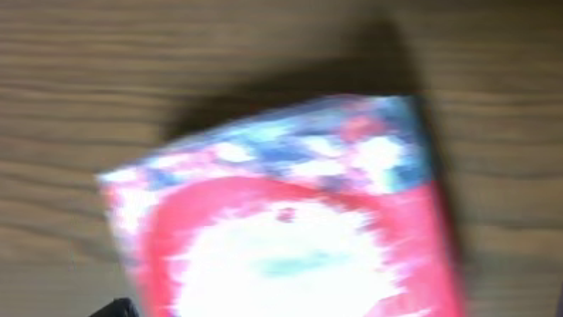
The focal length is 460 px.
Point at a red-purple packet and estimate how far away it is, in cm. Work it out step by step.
Position in the image: (278, 225)
Edges: (145, 302), (443, 226)
Apparent span = sqrt((443 - 145)**2 + (302 - 226)**2) = 308 px
True span ~ 12.6 cm
Distance from the camera = focal length * true span / apparent span = 460 * 12.6 / 308 = 18.8 cm
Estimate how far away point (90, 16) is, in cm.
24.2
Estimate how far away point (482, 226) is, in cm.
23.5
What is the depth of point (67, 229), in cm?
24.8
